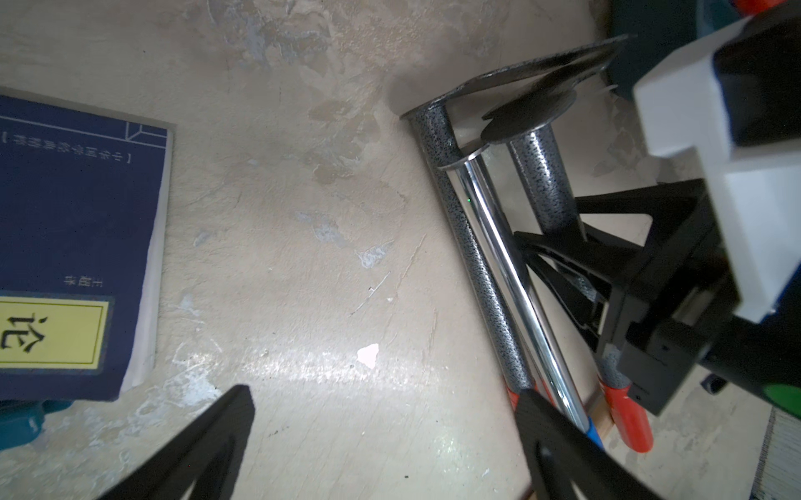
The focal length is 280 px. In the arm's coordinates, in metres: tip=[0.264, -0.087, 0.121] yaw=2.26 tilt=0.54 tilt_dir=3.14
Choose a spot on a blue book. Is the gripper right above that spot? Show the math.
Blue book: at (84, 165)
Going straight down, the gripper lands at: (334, 312)
Offset right in the image ~ -0.121 m
Offset up in the image ~ 0.084 m
Image right, in the arm's axes = (cos(yaw), sin(yaw)) = (cos(2.26), sin(2.26)) = (-0.636, 0.772)
Image up, in the arm's axes = (-sin(yaw), cos(yaw)) = (-0.772, -0.636)
Move = offset right * image right + offset up * image up = -0.121 * (-0.636, 0.772) + 0.084 * (-0.772, -0.636) = (0.012, -0.147) m
Goal = tip + move = (0.264, -0.087) + (0.012, -0.147) = (0.276, -0.234) m
Distance to move = sqrt(0.012**2 + (-0.147)**2) = 0.147 m
Lined up (within 0.02 m)? 0.147 >= 0.02, so no
